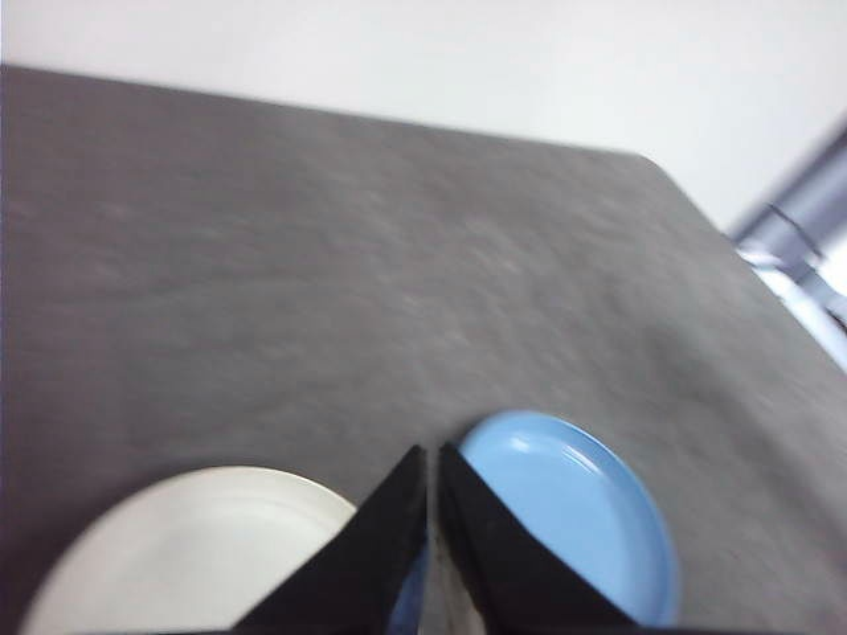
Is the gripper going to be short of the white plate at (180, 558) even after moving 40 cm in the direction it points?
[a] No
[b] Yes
[a]
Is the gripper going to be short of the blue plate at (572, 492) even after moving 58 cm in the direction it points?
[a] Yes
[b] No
[b]
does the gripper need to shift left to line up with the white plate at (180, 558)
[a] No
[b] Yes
[b]
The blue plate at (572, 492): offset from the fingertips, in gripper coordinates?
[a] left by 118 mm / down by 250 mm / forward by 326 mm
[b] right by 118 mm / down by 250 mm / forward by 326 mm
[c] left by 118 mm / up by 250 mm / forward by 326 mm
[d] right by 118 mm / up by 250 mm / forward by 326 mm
[b]
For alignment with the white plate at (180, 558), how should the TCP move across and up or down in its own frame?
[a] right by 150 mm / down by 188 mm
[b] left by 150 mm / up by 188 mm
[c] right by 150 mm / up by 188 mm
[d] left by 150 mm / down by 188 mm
[d]
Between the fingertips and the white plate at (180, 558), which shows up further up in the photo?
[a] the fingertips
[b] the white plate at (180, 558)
[a]
